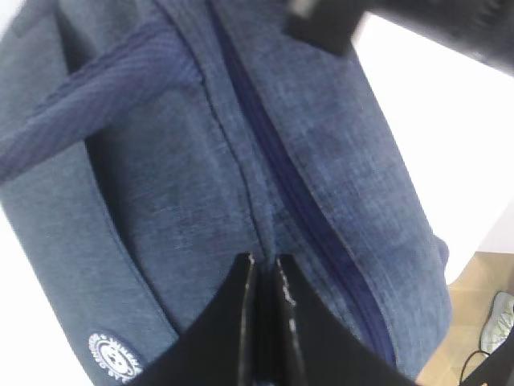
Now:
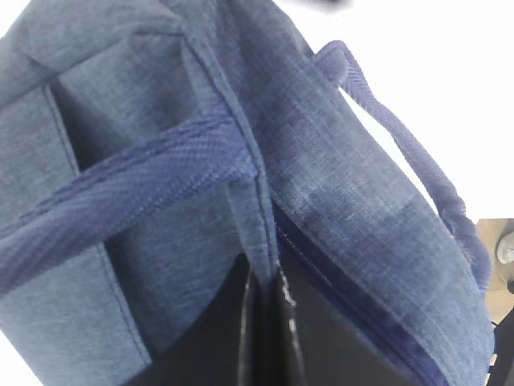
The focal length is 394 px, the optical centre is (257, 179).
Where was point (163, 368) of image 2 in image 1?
on the gripper
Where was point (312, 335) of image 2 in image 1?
on the gripper
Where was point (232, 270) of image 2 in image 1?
on the gripper
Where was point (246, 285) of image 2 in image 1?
on the gripper
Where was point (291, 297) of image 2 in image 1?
on the gripper
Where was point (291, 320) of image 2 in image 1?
on the gripper
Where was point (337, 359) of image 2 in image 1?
on the gripper
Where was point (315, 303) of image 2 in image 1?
on the gripper
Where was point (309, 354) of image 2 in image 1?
on the gripper
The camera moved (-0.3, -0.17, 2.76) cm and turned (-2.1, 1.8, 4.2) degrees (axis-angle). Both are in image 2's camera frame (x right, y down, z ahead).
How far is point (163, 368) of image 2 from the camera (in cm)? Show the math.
Same point in image 1: it moves with the camera, so can't triangulate
Depth by eye ≈ 6.4 cm
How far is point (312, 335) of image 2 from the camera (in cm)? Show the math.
Same point in image 1: it moves with the camera, so can't triangulate
Depth by eye ≈ 7.5 cm
